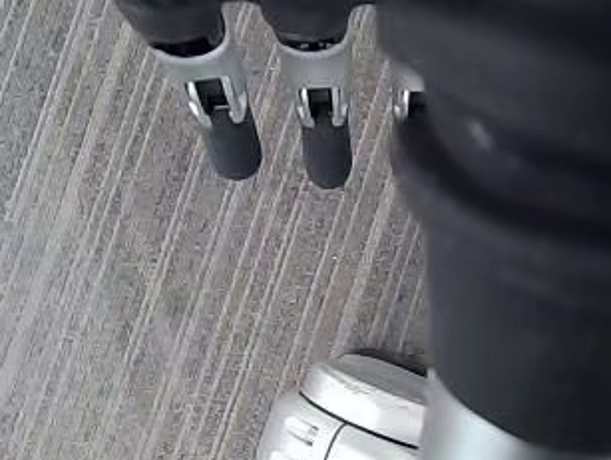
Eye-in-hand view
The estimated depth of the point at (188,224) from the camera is 0.63 m.
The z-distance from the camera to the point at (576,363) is 0.06 m.
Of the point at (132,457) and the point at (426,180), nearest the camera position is the point at (426,180).
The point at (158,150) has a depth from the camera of 0.63 m.
